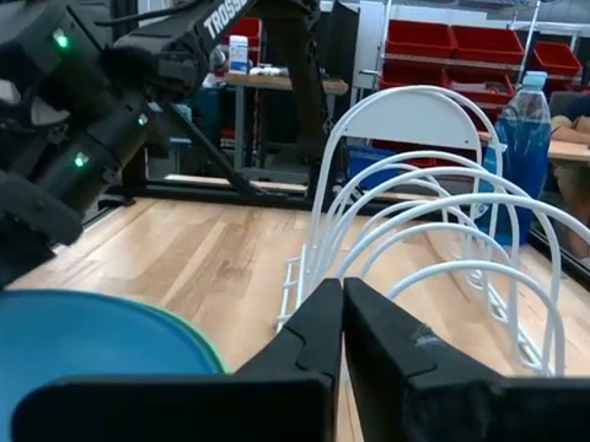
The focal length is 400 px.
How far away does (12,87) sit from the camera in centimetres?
27.0

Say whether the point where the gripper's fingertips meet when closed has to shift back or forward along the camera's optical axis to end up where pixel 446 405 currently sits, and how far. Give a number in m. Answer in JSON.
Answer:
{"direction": "back", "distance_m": 0.065}

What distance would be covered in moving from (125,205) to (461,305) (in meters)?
0.572

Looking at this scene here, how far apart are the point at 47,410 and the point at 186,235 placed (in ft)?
1.947

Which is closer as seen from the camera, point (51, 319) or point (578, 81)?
point (51, 319)

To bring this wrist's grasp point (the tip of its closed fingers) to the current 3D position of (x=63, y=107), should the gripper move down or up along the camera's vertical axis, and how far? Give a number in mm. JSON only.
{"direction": "up", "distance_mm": 104}

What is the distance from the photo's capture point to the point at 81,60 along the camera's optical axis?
0.940 feet

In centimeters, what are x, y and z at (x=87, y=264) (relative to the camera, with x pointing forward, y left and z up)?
(50.1, 26.0, -5.5)

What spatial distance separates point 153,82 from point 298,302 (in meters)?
0.262

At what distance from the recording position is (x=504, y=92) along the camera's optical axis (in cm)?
345.7

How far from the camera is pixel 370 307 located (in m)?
0.082

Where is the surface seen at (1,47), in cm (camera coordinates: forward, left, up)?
(25.1, 18.4, 10.9)

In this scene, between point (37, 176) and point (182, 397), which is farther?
point (37, 176)

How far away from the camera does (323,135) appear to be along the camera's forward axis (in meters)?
0.686

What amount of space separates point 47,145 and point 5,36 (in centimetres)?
7.4

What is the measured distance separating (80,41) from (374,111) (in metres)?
0.301

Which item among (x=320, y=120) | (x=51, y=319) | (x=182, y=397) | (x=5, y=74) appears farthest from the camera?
(x=320, y=120)

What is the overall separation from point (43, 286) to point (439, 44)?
3.802m

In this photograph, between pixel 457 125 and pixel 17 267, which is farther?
pixel 457 125

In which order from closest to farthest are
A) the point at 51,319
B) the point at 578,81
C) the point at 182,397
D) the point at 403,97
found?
the point at 182,397, the point at 51,319, the point at 403,97, the point at 578,81

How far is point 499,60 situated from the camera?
135.02 inches

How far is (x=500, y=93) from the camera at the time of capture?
3437 mm

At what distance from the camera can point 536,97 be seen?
24.27 inches

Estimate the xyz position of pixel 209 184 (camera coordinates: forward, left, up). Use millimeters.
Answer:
(805, 172, 73)

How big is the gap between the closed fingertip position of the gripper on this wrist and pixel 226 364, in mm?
275

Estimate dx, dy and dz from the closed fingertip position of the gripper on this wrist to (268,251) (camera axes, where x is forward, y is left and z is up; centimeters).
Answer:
(47.0, 5.1, -2.5)

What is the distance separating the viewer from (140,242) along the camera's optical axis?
0.575 m
